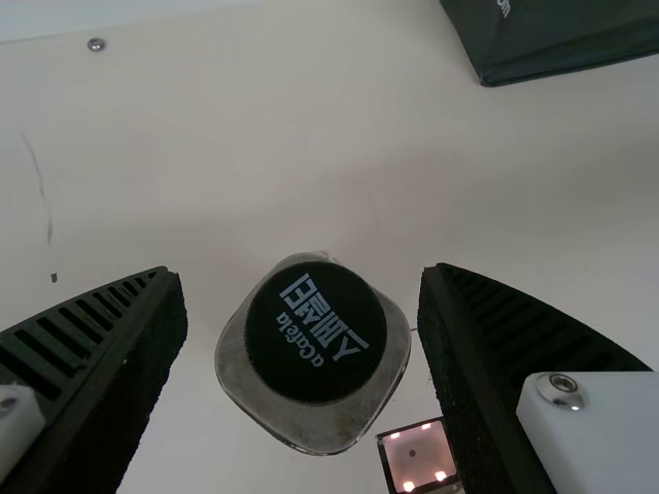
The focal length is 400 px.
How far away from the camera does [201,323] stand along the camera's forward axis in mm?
268

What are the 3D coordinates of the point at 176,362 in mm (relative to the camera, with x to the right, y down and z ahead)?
(-99, 79, 259)

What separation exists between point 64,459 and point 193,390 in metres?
0.208

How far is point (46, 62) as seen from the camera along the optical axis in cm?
33.3

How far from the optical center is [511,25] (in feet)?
0.995

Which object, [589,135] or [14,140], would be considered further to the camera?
[589,135]

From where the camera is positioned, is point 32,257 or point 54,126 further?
point 54,126

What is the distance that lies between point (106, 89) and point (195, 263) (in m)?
0.173

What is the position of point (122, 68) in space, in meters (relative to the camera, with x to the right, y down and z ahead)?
(-0.175, -0.145, 0.335)

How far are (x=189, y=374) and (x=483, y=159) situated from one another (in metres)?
0.269

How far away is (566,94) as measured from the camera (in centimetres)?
34.7

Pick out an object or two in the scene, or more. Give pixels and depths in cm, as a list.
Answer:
- coffee bottle (311,355): 10.4 cm

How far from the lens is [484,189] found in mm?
312

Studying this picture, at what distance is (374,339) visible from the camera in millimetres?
108

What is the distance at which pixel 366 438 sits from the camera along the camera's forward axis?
250mm

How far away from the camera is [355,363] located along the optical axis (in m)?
0.106

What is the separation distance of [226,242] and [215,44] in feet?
0.602

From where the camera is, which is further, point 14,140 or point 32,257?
point 14,140
